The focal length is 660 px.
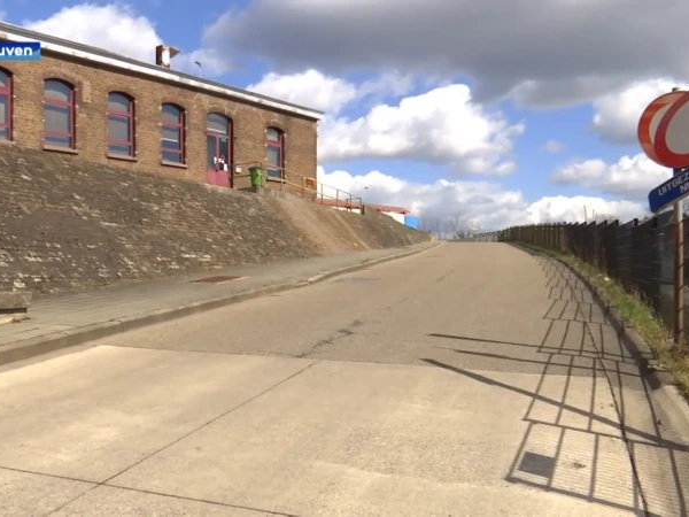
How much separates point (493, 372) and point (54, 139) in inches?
808

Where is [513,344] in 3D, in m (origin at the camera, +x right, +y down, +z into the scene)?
(2.33, 1.18, 9.19)

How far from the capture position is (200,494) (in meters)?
4.09

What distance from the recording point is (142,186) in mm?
20500

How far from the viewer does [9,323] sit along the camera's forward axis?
9.59m

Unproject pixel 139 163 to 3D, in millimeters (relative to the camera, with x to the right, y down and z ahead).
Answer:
(-8147, -3765, 25819)

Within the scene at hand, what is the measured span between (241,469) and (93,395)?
8.59 feet

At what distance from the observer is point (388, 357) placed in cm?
830

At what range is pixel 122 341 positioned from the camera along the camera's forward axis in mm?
9350

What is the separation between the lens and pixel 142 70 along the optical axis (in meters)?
25.8

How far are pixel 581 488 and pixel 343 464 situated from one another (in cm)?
155

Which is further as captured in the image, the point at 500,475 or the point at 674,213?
the point at 674,213

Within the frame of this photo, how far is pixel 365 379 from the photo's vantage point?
23.4ft

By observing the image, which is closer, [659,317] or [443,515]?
[443,515]

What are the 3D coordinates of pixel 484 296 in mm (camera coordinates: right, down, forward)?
(3025, 836, 14445)

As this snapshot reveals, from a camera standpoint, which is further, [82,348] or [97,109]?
[97,109]

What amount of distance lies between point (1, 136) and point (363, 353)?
18.2 metres

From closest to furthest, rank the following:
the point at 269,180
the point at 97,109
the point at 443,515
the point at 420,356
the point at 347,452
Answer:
the point at 443,515, the point at 347,452, the point at 420,356, the point at 97,109, the point at 269,180

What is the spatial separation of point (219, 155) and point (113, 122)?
19.0ft

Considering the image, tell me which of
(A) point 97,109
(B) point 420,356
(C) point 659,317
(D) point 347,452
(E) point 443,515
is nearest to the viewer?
(E) point 443,515

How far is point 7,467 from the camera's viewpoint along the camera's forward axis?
448cm

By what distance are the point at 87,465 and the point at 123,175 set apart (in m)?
17.0

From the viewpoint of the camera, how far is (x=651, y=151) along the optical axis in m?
6.75
